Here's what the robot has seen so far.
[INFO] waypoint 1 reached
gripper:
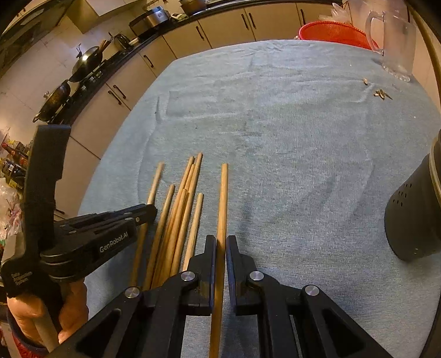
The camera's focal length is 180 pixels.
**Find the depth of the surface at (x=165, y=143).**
264 mm

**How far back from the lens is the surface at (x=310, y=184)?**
161 mm

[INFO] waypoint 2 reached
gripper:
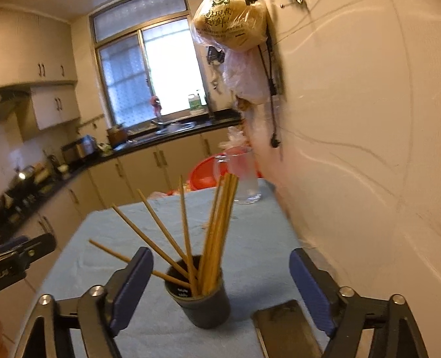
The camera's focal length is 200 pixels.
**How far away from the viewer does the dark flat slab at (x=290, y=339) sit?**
203 mm

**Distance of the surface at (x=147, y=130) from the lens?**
1996 mm

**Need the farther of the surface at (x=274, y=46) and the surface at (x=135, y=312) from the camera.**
The surface at (x=274, y=46)

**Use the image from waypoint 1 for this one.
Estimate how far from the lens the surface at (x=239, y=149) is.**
210 mm

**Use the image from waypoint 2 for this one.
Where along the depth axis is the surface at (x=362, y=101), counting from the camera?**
251 mm

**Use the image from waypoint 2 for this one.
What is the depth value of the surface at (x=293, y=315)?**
236 mm

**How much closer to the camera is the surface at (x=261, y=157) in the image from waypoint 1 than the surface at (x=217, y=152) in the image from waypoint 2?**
1418 mm

